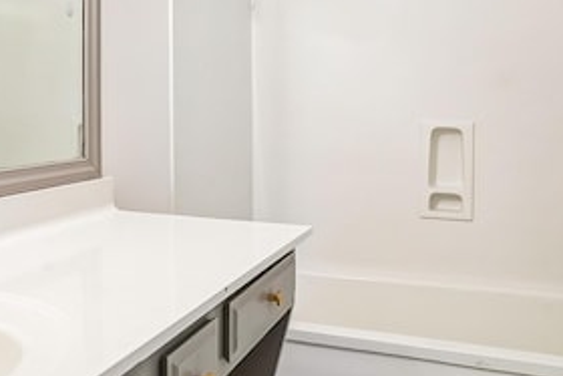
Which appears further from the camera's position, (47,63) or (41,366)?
(47,63)

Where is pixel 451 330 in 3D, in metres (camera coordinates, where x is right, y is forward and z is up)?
(0.63, 2.50, -0.53)

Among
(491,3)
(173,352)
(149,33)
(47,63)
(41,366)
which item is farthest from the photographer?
(491,3)

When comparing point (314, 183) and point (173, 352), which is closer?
point (173, 352)

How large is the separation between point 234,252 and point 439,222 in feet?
5.21

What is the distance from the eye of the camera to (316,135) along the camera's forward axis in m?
2.66

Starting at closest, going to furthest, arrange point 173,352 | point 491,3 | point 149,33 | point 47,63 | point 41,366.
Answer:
point 41,366
point 173,352
point 47,63
point 149,33
point 491,3

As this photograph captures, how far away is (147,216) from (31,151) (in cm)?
32

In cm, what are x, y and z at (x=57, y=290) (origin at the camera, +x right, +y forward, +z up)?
(-32, 89, -15)

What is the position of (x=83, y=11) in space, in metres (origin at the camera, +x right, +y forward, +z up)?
(-0.48, 1.47, 0.43)

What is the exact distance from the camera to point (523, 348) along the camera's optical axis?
242 centimetres

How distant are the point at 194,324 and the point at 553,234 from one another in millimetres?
1917

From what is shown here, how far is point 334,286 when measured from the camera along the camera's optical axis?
2603 millimetres

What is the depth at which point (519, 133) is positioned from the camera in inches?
96.5

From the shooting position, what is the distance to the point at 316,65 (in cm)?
264

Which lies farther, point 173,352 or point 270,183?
point 270,183

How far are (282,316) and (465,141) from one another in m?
1.42

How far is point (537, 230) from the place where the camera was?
2.46 meters

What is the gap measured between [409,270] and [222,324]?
5.66 ft

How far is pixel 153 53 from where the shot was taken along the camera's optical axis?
1.83 metres

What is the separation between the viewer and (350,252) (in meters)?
2.65

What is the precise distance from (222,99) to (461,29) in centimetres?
95

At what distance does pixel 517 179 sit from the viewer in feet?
8.11
